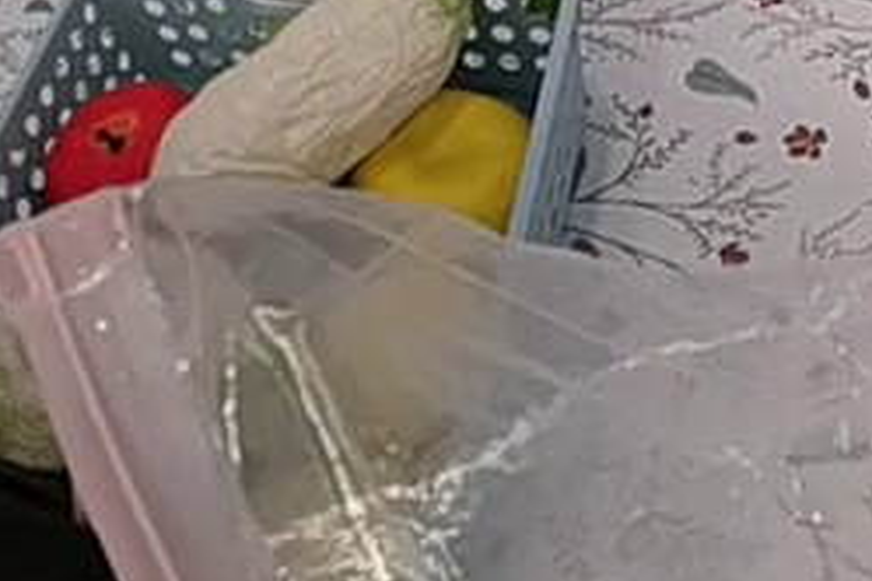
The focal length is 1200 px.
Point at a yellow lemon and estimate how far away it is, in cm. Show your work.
Position in the image: (457, 155)
Opposite edges: (397, 134), (524, 173)
Apparent size = sqrt((524 - 397)^2 + (173 - 134)^2) = 133 px
Actual size ≈ 4.6 cm
Depth = focal length * actual size / apparent size = 1200 * 4.6 / 133 = 41.5 cm
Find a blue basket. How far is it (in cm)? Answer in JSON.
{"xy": [152, 8], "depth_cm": 48.0}
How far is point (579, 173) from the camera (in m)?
0.439
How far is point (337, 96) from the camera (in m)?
0.368
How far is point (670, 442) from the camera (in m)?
0.344
